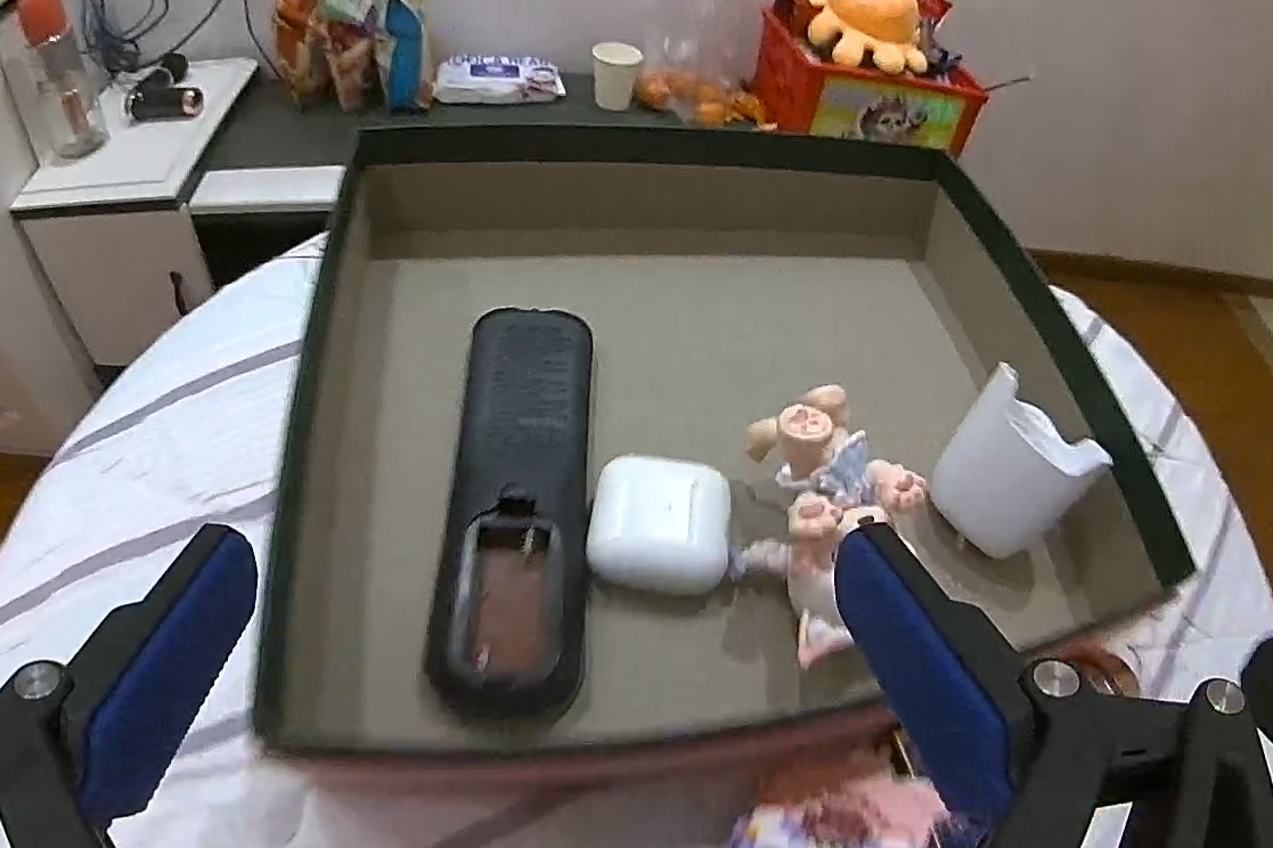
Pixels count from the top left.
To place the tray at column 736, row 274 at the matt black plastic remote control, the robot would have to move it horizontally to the left in the image.
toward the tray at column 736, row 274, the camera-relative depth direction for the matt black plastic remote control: farther
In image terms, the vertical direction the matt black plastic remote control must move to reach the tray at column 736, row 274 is up.
